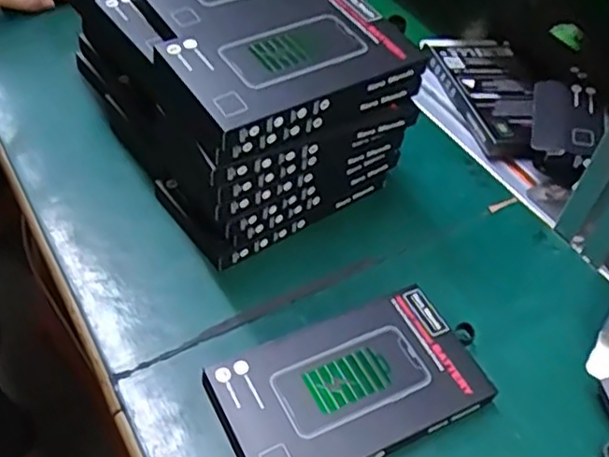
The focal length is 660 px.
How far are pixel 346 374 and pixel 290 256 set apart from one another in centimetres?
9.5

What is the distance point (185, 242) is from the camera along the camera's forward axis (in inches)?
15.91

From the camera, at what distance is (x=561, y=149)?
44.5 cm

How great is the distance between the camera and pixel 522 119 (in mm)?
498

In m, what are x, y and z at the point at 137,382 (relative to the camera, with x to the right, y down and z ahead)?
(-0.087, 0.080, 0.342)

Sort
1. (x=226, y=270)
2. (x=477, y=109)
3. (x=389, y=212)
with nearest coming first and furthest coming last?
(x=226, y=270), (x=389, y=212), (x=477, y=109)

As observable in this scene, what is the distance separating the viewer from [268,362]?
34.4 centimetres

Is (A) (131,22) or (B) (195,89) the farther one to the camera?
(A) (131,22)

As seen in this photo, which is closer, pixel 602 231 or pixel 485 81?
pixel 602 231

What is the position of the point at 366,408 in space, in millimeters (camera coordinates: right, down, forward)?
(31, 90, 329)

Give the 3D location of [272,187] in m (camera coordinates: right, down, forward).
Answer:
(-0.018, -0.023, 0.377)

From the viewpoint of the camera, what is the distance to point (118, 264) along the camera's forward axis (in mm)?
393

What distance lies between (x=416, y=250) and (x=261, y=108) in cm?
14.7

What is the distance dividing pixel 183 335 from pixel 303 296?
2.89 inches

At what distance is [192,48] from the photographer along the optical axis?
36.0 centimetres

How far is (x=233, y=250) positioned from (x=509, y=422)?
0.180m

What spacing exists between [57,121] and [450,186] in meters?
0.298

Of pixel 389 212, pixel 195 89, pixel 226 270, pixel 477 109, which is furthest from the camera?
pixel 477 109

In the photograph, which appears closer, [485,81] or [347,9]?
[347,9]

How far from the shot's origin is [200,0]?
0.395m

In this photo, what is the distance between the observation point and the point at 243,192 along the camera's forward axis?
365 mm

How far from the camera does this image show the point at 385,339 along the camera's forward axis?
0.357m

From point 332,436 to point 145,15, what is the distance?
0.279 meters
